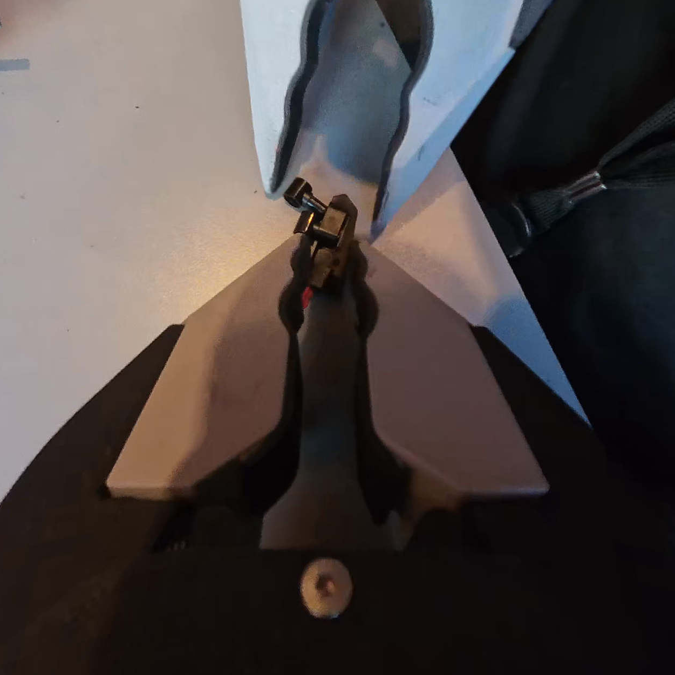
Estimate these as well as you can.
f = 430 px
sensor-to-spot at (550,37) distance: 16.4 cm
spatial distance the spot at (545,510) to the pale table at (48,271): 15.1 cm
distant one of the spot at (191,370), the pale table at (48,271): the pale table at (48,271)
